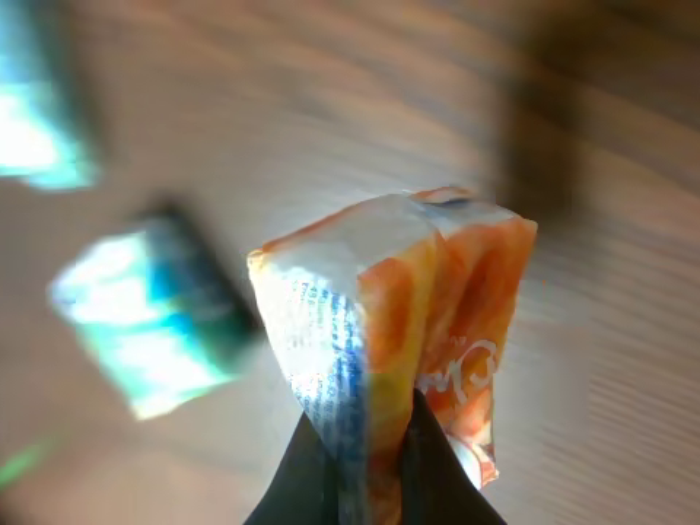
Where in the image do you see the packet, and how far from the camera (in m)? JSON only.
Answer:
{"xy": [398, 314], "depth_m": 0.069}

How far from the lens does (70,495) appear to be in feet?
1.025

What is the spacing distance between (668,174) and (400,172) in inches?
3.19

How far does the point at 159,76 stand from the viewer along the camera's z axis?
181mm

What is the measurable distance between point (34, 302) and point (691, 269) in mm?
298

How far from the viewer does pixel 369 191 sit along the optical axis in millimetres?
170

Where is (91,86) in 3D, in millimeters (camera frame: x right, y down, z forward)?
(-106, -72, 193)

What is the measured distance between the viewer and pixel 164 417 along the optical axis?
9.96 inches

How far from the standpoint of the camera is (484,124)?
150 millimetres

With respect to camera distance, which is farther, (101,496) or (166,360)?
(101,496)

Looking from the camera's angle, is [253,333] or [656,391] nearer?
[656,391]

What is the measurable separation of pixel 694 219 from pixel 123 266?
0.198m

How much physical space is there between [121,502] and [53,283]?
0.150m

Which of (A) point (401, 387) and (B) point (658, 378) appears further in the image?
(B) point (658, 378)

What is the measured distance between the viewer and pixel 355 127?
0.164 m

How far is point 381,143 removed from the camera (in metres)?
0.163

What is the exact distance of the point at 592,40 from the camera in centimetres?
13.3

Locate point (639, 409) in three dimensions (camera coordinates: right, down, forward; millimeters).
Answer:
(103, 52, 166)
